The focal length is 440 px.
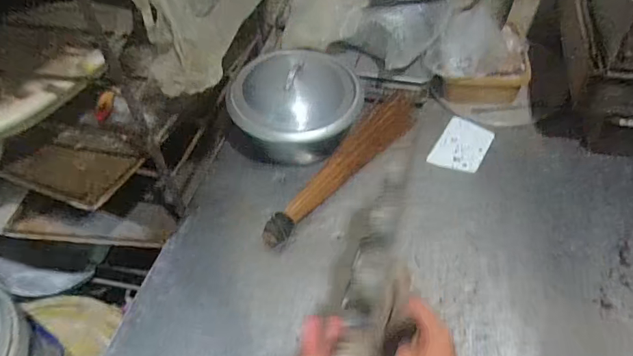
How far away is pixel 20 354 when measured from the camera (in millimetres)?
616

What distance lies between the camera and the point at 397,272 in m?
0.466

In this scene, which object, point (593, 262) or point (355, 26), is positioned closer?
point (593, 262)

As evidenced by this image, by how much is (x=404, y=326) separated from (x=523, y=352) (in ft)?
0.675

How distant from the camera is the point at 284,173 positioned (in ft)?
2.435

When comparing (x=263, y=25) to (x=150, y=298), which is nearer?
(x=150, y=298)

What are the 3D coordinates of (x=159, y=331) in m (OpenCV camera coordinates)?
(-0.200, 0.196, 0.578)

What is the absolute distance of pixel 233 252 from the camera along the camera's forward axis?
639mm

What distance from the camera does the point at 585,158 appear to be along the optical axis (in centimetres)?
72.9

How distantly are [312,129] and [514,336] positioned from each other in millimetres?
414

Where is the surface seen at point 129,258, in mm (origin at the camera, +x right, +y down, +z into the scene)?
(-461, 198, 1115)

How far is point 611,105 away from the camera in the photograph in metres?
0.631

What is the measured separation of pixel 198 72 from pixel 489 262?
0.485 meters

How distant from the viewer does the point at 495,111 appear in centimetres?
82.1

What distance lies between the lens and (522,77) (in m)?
0.785

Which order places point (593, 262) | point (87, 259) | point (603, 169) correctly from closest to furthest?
point (593, 262) < point (603, 169) < point (87, 259)

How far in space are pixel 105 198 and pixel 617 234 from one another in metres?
0.752

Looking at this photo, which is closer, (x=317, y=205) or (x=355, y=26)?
(x=317, y=205)

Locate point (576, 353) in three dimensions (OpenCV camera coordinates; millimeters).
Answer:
(319, 215, 527)

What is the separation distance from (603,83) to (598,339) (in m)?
0.348

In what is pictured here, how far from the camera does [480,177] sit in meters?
0.725

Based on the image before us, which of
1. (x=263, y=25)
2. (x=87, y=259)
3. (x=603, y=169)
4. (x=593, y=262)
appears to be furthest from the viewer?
(x=87, y=259)

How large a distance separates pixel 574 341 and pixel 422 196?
0.940ft
